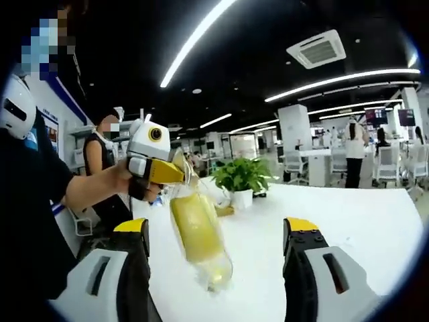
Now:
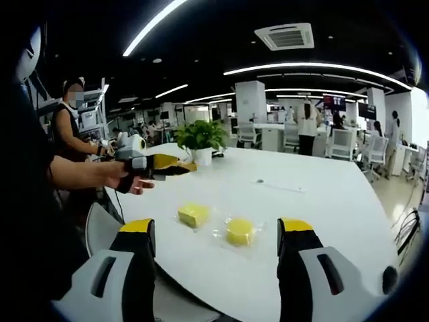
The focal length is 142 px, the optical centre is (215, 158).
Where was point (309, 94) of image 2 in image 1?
[350, 111]
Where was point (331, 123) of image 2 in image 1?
[376, 141]
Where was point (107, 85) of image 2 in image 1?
[149, 115]
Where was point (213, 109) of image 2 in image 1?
[259, 138]
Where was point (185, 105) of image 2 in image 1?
[231, 135]
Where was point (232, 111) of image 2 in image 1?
[278, 138]
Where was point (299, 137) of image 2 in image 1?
[347, 161]
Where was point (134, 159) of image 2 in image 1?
moved
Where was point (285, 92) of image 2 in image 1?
[327, 112]
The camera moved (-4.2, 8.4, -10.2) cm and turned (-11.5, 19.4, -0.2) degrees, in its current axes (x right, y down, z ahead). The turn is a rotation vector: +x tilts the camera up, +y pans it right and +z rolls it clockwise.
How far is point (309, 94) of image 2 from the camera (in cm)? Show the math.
Same point in image 1: (350, 111)
Lens distortion: too large to triangulate
Estimated depth ≈ 496.8 cm
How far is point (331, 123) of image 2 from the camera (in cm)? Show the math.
Same point in image 1: (376, 141)
Lens distortion: too large to triangulate
Estimated depth ≈ 230.8 cm
